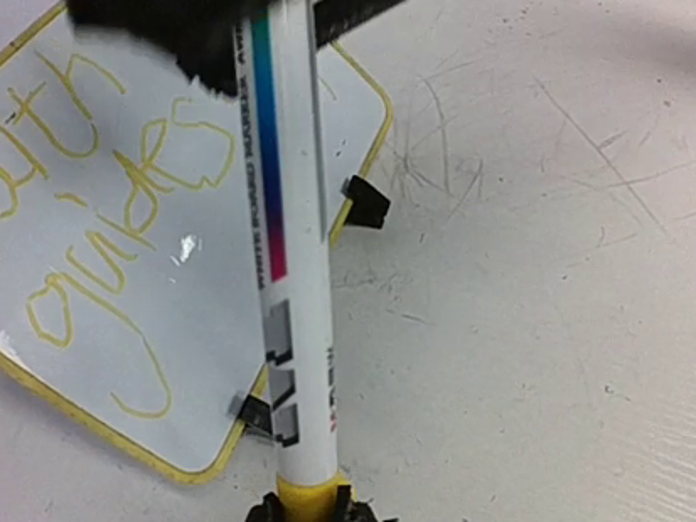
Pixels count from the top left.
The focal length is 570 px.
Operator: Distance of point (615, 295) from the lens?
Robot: Around 314 mm
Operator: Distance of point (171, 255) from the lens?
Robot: Around 274 mm
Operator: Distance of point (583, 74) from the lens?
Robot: Around 437 mm
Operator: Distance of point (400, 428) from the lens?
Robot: Around 294 mm
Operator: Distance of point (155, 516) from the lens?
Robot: Around 285 mm
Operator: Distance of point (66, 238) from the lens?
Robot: Around 240 mm
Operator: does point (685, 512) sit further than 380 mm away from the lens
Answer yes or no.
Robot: No
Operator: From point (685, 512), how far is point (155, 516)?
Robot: Around 277 mm
